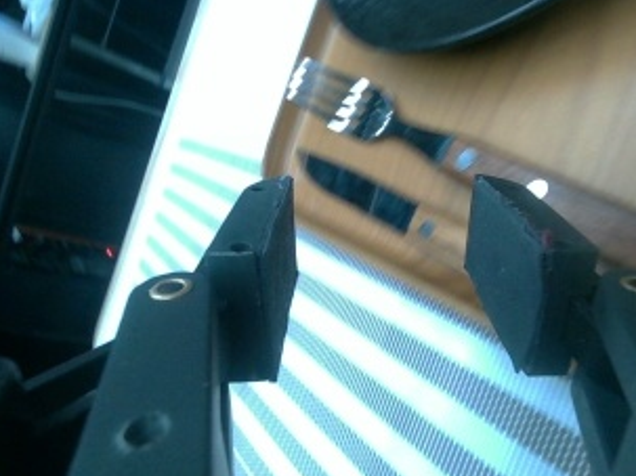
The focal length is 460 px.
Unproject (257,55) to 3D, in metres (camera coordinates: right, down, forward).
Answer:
(-0.039, -0.120, 0.304)

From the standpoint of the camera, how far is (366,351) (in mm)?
182

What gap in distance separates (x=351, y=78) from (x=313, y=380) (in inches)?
5.56

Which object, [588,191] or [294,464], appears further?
[294,464]

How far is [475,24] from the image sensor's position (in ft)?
0.493

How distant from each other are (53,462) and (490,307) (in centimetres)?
8.4

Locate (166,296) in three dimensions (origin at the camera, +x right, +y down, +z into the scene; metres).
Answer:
(-0.025, 0.010, 0.078)

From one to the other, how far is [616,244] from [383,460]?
111 millimetres

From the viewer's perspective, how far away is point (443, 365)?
0.150 meters

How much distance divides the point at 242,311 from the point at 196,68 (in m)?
0.378

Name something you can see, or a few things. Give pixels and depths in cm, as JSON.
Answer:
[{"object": "fork", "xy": [376, 116], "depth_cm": 19.3}, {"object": "knife", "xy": [362, 198], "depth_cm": 19.5}]

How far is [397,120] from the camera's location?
0.183 m

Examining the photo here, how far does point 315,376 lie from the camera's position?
20.6 cm

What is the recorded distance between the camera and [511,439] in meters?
0.127

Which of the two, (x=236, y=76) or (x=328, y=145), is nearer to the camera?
(x=328, y=145)

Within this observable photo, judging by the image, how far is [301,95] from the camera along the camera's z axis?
0.806 ft

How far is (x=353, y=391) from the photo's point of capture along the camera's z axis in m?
0.184

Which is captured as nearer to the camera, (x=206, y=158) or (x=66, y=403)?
(x=66, y=403)
